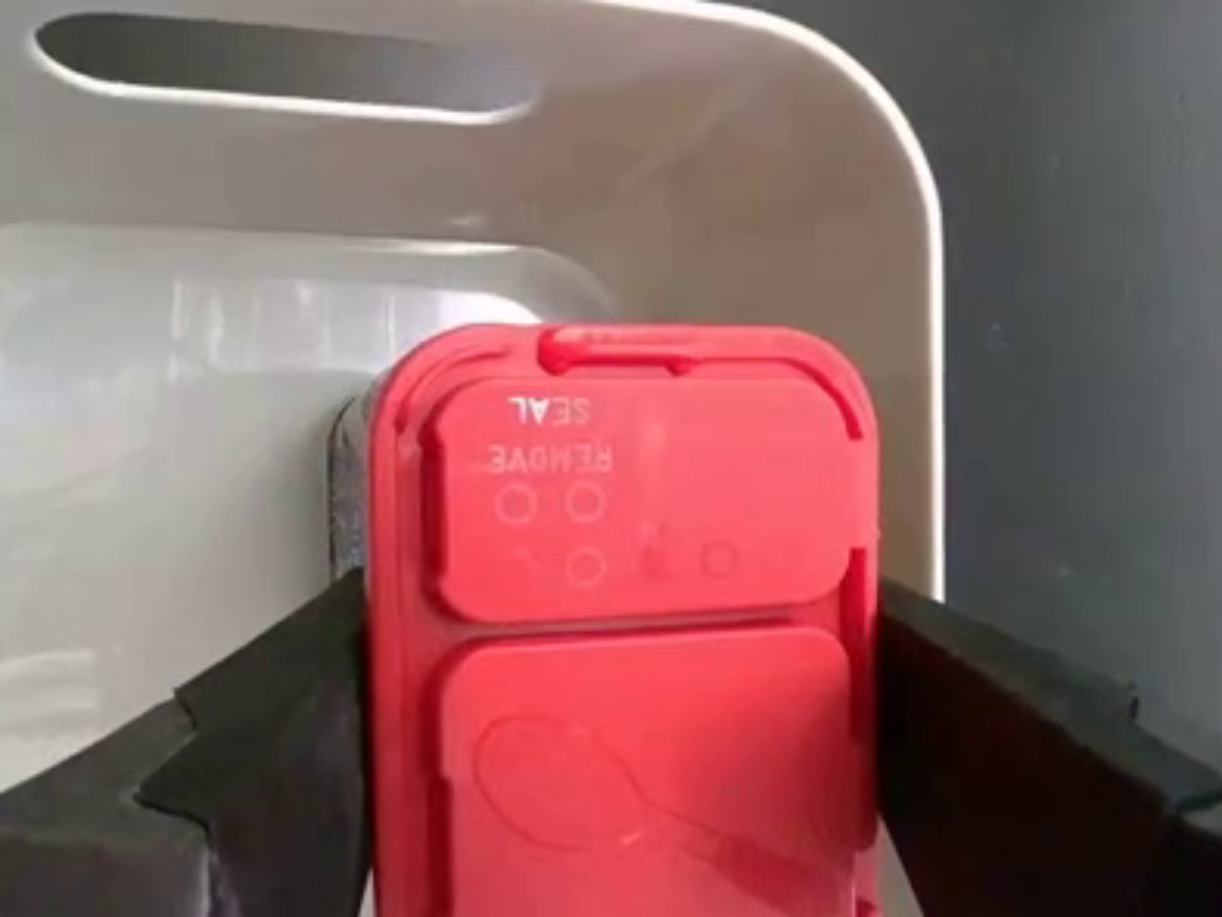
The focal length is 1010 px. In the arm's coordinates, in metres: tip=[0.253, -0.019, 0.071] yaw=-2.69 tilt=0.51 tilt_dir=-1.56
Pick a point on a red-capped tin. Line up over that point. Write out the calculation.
Red-capped tin: at (629, 651)
Going straight down, the gripper lands at: (639, 616)
Gap right in the picture ≈ -0.008 m
Gap up in the picture ≈ -0.002 m
Picture right, in the arm's axes = (cos(yaw), sin(yaw)) = (cos(-2.69), sin(-2.69)) = (-0.900, -0.436)
Picture up, in the arm's axes = (-sin(yaw), cos(yaw)) = (0.436, -0.900)
Move = gap right × picture right + gap up × picture up = -0.008 × (-0.900, -0.436) + (-0.002) × (0.436, -0.900) = (0.006, 0.005) m
Goal = tip + move = (0.253, -0.019) + (0.006, 0.005) = (0.259, -0.014) m
Distance to move = √(0.006² + 0.005²) = 0.008 m
Already lined up (within 0.02 m)? 0.008 < 0.02, so yes
